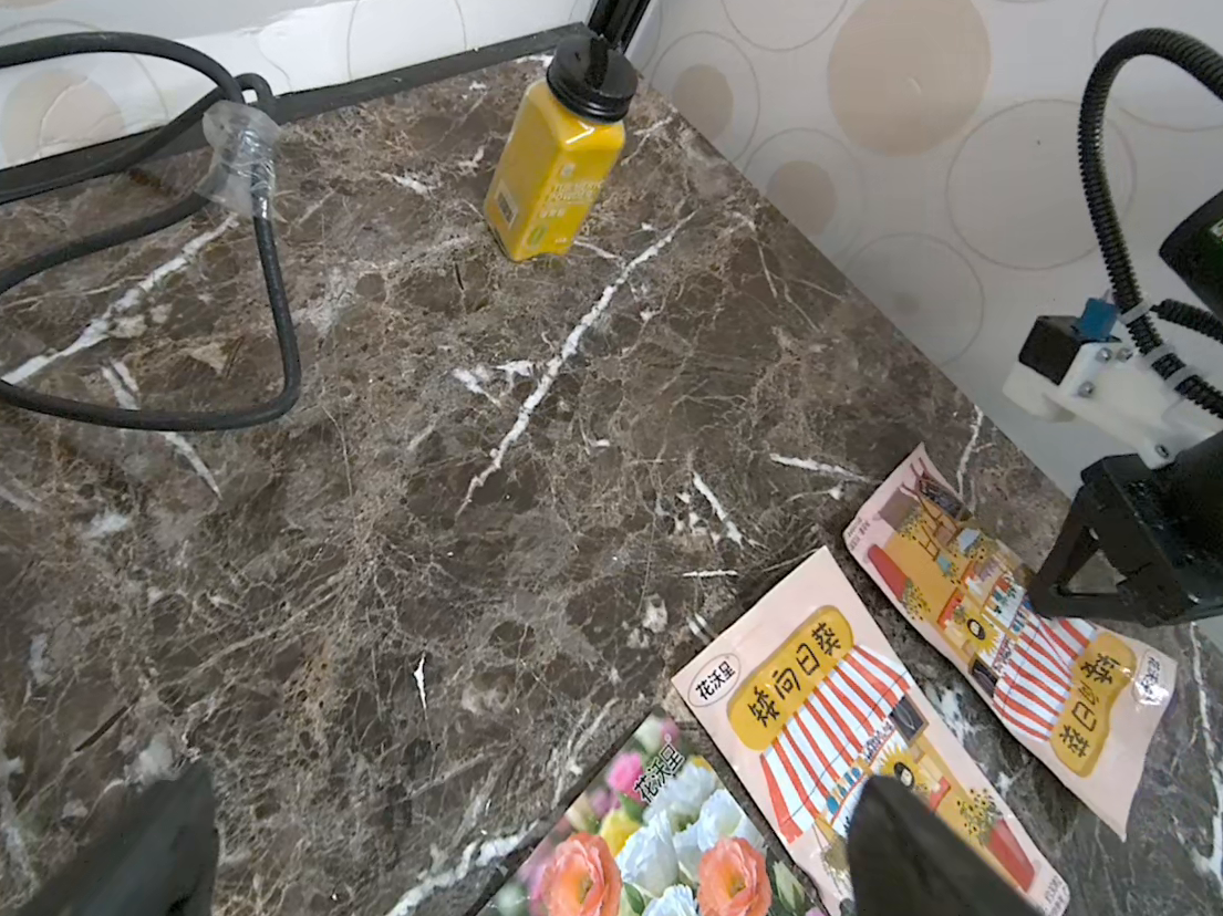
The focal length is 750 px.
If a robot asked for the item further right, in the camera's view, chose wrongly, which did it take, the yellow bottle at (x=571, y=134) or the flower packet at (x=1074, y=683)?
Answer: the yellow bottle
If the flower packet at (x=1074, y=683) were turned to face away from the yellow bottle at (x=571, y=134), which way would it face in the image, right or left?
Answer: right
